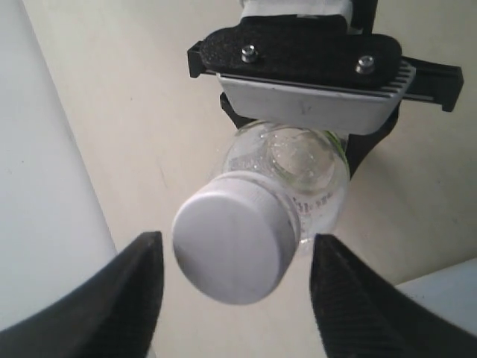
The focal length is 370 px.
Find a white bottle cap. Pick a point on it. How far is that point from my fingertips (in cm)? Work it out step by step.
Where the fingertips would meet: pixel (242, 260), depth ≈ 12.0 cm
White bottle cap: pixel (235, 233), depth ≈ 11.5 cm
Ahead = object depth − fingertip depth = 11.5 − 12.0 = -0.5 cm
Right of the fingertips ≈ -0.2 cm
Down from the fingertips ≈ -1.0 cm
Total distance = √(ahead² + right² + down²) = √((-0.5)² + (-0.2)² + (-1.0)²) = 1.1 cm
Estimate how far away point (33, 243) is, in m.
0.471
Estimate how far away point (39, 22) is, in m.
0.629
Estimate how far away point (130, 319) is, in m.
0.094
